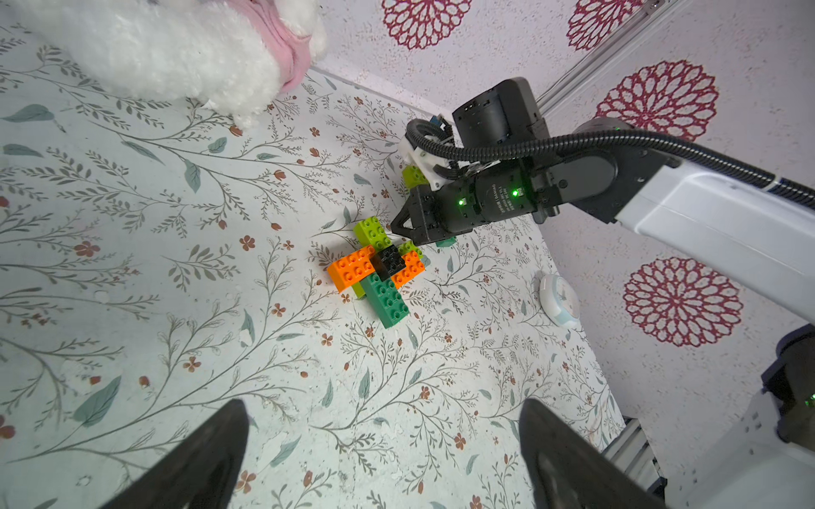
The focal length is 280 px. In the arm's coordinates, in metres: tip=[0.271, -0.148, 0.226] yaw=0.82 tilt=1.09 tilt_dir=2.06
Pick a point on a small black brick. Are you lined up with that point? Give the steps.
Small black brick: pixel (389, 260)
Where the gripper would land, going straight down: (257, 423)
Error right in the image ≈ 0.108 m
Error up in the image ≈ 0.165 m
Image right, in the arm's axes = (cos(yaw), sin(yaw)) = (cos(0.82), sin(0.82)) = (0.682, 0.731)
Image up, in the arm's axes = (-sin(yaw), cos(yaw)) = (-0.731, 0.682)
Move = error right * image right + error up * image up = 0.108 * (0.682, 0.731) + 0.165 * (-0.731, 0.682) = (-0.047, 0.191) m
New position = tip + move = (0.271, -0.148) + (-0.047, 0.191) = (0.224, 0.043) m
Length of the move = sqrt((-0.047)^2 + 0.191^2) = 0.197 m
Lined up (within 0.02 m)? 0.197 >= 0.02, so no
